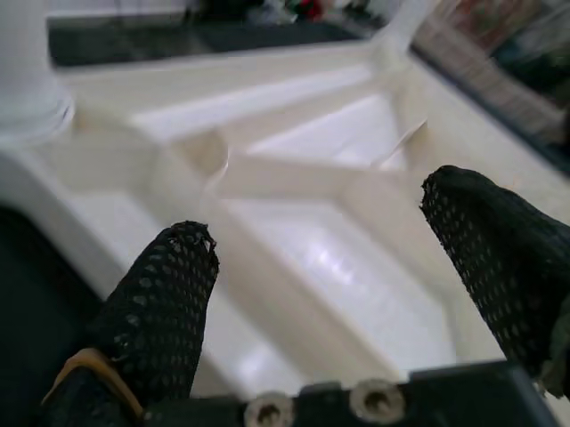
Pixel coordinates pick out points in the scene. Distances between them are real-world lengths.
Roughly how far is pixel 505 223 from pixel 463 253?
0.01 m

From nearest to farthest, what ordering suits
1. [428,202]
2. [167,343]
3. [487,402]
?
[487,402], [167,343], [428,202]

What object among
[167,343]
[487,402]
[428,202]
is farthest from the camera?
[428,202]

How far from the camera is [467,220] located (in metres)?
0.08

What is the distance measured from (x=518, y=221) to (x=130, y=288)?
0.07 meters

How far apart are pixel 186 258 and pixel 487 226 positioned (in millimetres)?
65

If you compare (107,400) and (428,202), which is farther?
(428,202)

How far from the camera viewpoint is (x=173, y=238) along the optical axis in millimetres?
84

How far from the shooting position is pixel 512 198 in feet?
0.25

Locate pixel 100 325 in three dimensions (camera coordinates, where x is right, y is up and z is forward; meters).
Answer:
(-0.032, -0.020, 0.061)

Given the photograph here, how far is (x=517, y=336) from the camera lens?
6.4cm

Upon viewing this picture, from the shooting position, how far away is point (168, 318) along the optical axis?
6.7cm

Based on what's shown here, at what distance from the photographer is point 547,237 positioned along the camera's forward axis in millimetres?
63

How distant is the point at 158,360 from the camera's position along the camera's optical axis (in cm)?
6.2

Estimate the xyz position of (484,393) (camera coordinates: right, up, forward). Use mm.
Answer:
(25, -24, 45)

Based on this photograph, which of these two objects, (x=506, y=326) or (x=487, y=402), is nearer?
(x=487, y=402)

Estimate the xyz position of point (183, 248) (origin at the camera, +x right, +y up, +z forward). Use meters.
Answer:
(-0.024, -0.009, 0.083)

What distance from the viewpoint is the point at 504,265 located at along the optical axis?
0.07 m

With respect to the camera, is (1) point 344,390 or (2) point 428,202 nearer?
(1) point 344,390

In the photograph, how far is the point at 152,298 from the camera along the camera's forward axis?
6.7 centimetres

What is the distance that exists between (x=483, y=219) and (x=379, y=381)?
4.4 centimetres

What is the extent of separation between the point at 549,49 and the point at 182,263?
107.8 centimetres
